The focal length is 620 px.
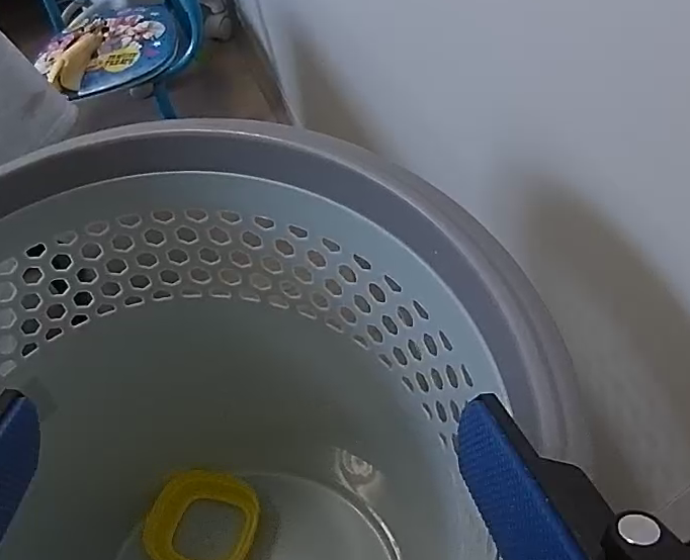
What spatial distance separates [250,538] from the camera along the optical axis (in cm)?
35.8

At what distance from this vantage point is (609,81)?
18.1cm

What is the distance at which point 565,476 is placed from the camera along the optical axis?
0.306ft

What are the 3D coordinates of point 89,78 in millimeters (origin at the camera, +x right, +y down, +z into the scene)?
(-350, -280, 778)

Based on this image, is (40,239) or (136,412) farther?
(136,412)

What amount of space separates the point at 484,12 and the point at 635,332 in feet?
0.466

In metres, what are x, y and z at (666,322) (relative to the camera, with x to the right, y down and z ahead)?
(0.111, 0.016, 0.194)

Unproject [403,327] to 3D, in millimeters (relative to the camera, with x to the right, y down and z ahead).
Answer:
(21, 17, 218)

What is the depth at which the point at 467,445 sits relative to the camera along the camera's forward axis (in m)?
0.117

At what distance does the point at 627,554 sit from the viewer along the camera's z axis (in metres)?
0.074

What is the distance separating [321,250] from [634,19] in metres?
0.134

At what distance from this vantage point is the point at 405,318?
0.214 metres

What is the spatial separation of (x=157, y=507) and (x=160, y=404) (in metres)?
0.097

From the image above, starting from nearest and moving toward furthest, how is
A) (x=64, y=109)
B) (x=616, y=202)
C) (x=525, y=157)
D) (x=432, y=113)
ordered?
1. (x=616, y=202)
2. (x=525, y=157)
3. (x=432, y=113)
4. (x=64, y=109)

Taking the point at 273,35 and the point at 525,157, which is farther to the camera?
the point at 273,35

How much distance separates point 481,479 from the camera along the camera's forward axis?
0.359 ft

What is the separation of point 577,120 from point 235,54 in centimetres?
96.3

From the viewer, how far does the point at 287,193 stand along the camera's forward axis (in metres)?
0.217

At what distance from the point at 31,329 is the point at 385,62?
275 millimetres

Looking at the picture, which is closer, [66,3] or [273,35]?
[273,35]

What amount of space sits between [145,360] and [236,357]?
1.78 inches

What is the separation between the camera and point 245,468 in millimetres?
371

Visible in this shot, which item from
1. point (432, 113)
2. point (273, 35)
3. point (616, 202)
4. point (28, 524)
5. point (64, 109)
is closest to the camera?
point (616, 202)
